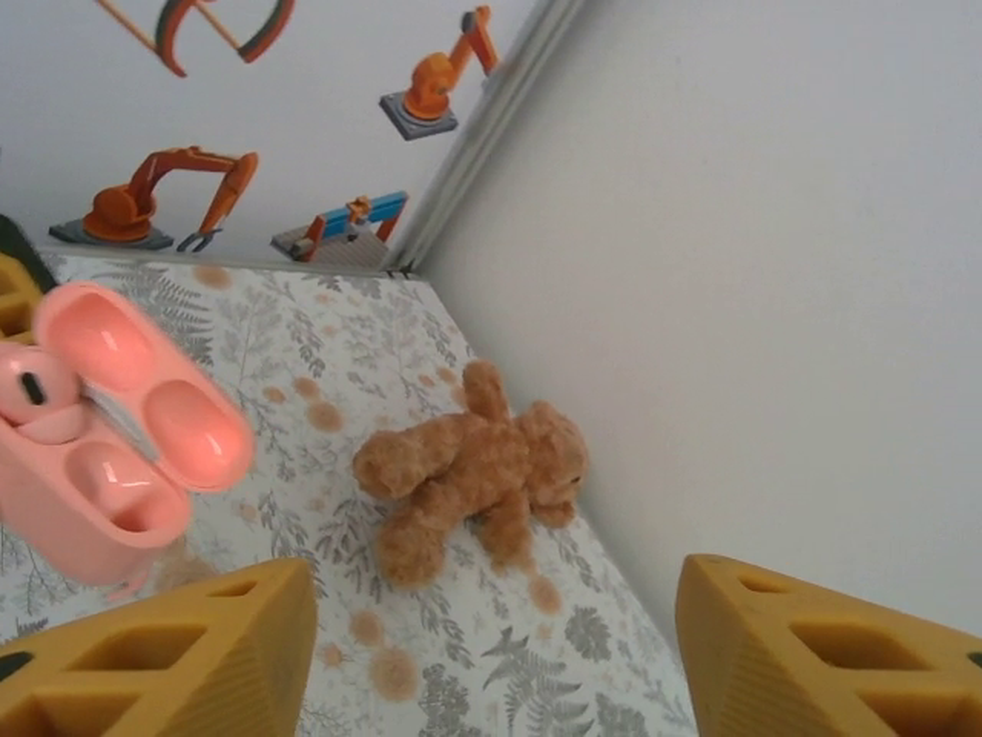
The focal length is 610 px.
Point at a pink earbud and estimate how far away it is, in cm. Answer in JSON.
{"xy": [39, 387], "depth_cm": 12.7}
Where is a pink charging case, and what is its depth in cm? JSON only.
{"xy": [100, 499], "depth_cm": 13.4}
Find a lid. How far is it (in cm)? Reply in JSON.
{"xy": [144, 384], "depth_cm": 14.2}
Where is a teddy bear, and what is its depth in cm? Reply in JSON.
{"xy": [485, 464], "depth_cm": 60.4}
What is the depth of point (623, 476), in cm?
74.9
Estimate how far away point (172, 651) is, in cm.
7.3
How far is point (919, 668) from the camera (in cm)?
6.2
